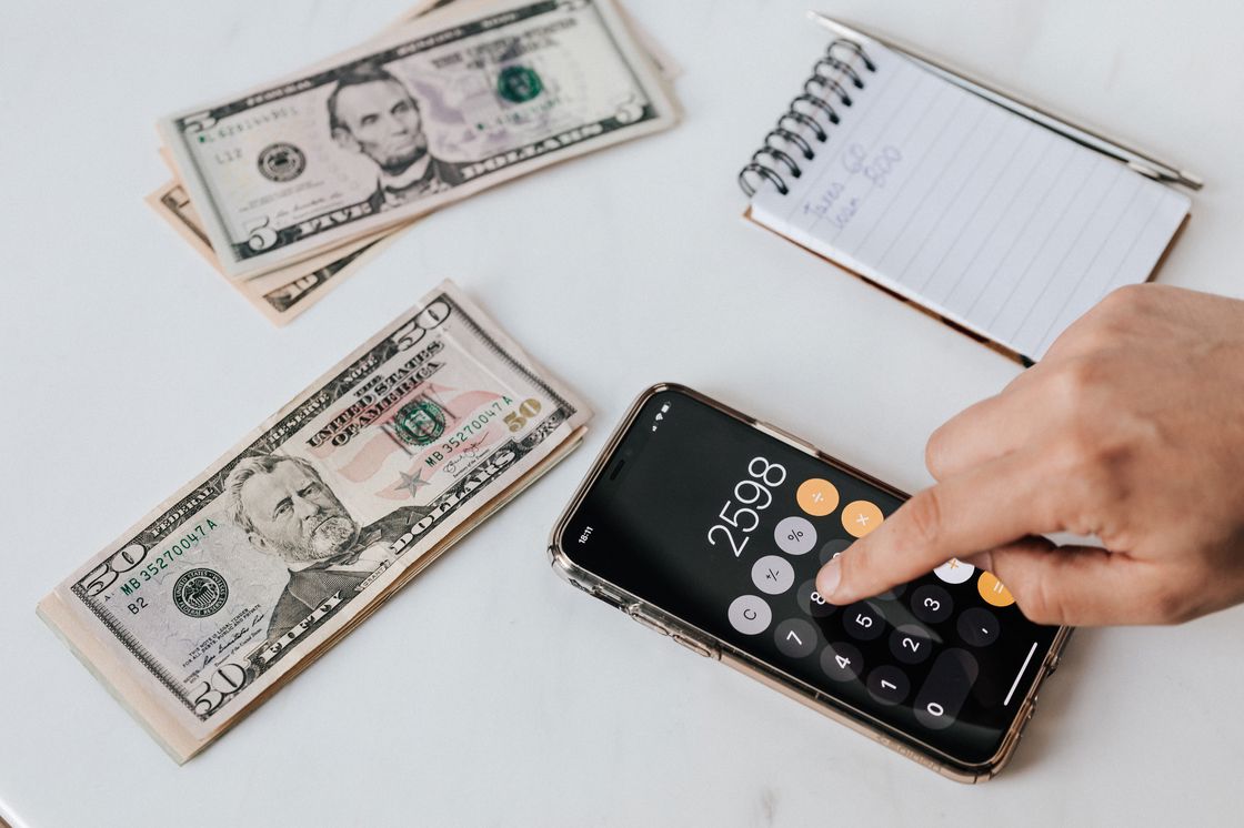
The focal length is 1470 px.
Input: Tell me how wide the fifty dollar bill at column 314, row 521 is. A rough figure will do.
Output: 6 cm
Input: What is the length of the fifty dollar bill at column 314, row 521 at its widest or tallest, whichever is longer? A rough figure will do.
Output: 15 cm
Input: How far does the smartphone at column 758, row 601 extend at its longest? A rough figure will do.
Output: 14 cm
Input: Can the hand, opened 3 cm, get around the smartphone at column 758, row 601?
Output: no
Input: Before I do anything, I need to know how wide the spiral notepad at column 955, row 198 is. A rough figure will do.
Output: 6 cm
